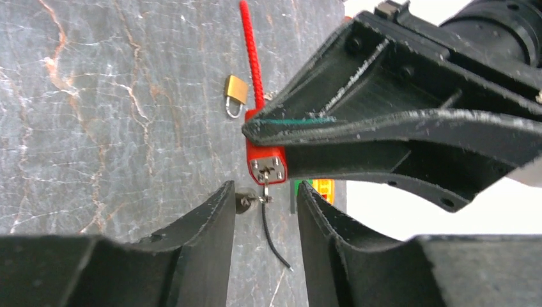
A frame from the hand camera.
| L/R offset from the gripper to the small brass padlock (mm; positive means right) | -45 |
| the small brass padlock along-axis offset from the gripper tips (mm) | 231 |
